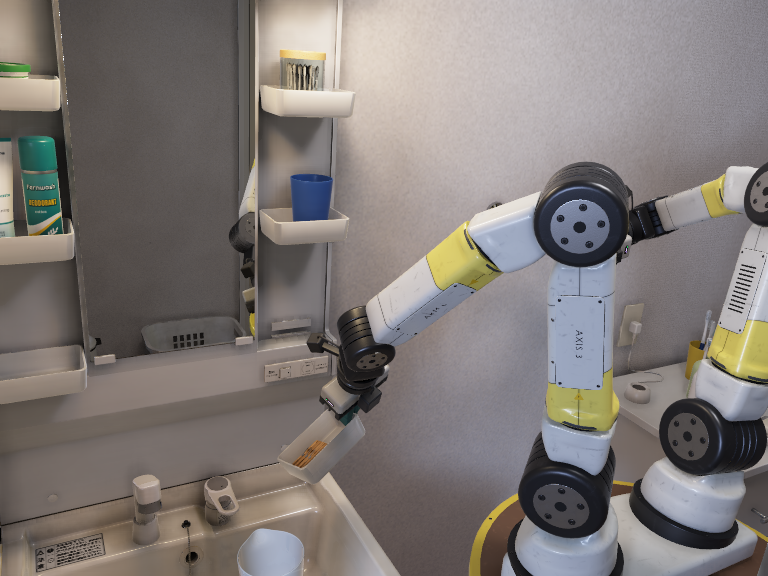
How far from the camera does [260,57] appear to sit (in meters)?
1.073

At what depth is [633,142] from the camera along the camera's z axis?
1554mm

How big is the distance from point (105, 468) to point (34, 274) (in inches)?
15.12

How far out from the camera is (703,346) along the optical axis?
181.6 cm

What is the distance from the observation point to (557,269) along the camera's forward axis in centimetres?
76.5

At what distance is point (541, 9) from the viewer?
131.5cm

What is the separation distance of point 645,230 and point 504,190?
0.305 metres

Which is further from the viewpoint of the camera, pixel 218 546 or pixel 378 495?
pixel 378 495

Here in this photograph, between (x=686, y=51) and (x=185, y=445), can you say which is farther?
(x=686, y=51)

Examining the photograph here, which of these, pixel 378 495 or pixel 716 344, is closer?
pixel 716 344

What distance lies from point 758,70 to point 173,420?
1635 mm

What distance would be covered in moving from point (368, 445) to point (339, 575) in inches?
12.32

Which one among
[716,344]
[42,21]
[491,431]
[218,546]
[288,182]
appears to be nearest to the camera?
[42,21]

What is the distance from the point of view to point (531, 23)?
1.315m

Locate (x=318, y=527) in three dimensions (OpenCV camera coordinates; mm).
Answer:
(-133, 487, 1328)

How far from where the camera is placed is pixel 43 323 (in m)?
1.055

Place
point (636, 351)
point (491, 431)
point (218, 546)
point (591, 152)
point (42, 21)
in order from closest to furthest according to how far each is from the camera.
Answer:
point (42, 21)
point (218, 546)
point (591, 152)
point (491, 431)
point (636, 351)

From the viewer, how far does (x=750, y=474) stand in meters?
1.424

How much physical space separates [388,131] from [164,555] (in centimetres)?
88.7

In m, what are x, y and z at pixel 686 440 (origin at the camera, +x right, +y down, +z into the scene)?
(0.482, 0.243, 1.041)

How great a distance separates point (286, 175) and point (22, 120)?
0.413 m

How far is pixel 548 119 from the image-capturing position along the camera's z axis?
4.641ft

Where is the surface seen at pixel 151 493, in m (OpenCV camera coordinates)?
(-0.397, 0.351, 1.116)
